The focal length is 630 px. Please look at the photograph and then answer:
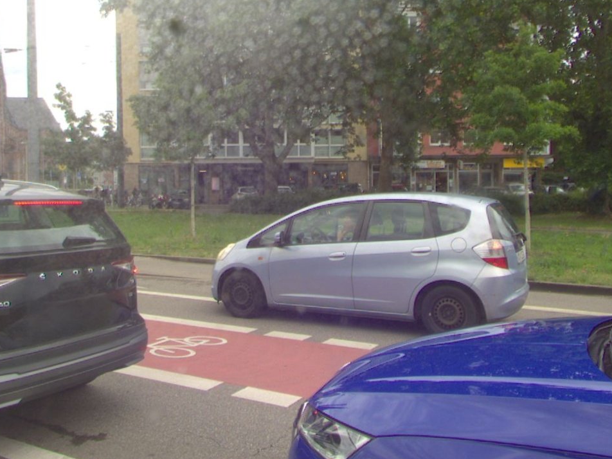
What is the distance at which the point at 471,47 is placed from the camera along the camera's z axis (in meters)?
22.7

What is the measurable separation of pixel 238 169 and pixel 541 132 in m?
39.0

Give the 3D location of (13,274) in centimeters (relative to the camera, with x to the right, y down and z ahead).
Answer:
(-164, 25, 342)

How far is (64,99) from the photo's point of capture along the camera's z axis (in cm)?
2711

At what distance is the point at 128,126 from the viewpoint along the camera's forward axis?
1945 inches

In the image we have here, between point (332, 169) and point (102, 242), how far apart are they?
47855 mm

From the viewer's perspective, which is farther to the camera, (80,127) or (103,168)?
(103,168)

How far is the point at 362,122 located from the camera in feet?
144

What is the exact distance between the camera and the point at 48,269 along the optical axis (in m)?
3.63

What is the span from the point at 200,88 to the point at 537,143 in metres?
9.66

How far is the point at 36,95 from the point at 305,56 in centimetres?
1149

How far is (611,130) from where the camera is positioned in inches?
1107

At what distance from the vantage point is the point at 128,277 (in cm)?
425

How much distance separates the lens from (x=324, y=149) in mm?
51431

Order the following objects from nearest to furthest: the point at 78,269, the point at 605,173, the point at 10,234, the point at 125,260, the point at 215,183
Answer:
the point at 10,234 → the point at 78,269 → the point at 125,260 → the point at 605,173 → the point at 215,183

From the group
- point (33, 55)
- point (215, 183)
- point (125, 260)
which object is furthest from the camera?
point (215, 183)

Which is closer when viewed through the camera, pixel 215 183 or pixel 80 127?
pixel 80 127

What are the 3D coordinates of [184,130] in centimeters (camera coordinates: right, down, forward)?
(-363, -285, 1843)

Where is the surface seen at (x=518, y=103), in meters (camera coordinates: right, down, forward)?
(4.33, -2.49, 13.29)

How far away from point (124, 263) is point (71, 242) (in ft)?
1.65

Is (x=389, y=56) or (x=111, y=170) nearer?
(x=389, y=56)

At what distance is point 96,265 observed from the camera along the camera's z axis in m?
3.90

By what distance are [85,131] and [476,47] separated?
16900 mm
